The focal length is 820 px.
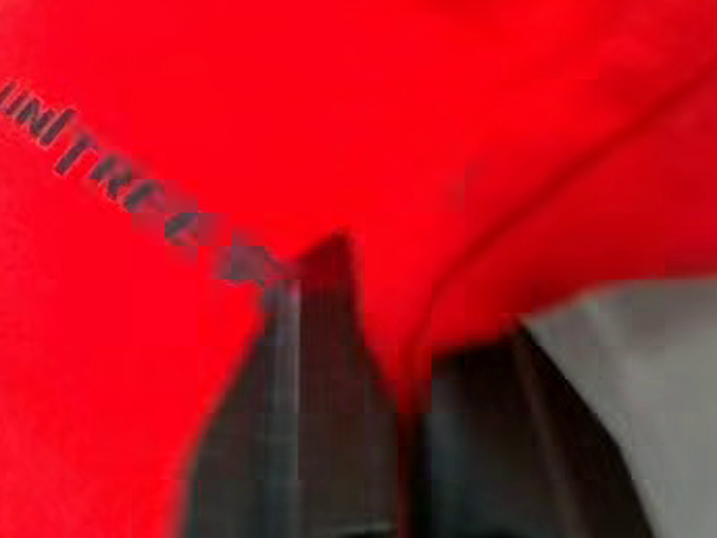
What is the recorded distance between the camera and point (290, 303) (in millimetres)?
73

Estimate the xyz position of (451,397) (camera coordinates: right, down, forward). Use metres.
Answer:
(0.007, 0.010, 0.067)

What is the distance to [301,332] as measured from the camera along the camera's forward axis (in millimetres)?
71

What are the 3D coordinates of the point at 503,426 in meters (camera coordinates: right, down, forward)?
(0.011, 0.012, 0.066)

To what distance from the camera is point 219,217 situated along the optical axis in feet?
0.348

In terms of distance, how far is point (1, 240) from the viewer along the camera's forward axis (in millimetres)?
134

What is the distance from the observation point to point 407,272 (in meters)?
0.073

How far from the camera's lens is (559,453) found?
0.215 ft

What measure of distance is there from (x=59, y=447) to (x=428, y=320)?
2.85 inches

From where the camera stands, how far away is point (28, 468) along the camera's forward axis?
124 millimetres

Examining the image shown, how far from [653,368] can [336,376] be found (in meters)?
0.037

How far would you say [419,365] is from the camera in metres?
0.069

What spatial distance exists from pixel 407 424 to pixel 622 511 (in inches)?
0.68

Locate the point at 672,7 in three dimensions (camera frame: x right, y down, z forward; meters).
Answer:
(0.026, -0.021, 0.066)

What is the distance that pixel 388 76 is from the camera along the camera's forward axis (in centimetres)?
9.1
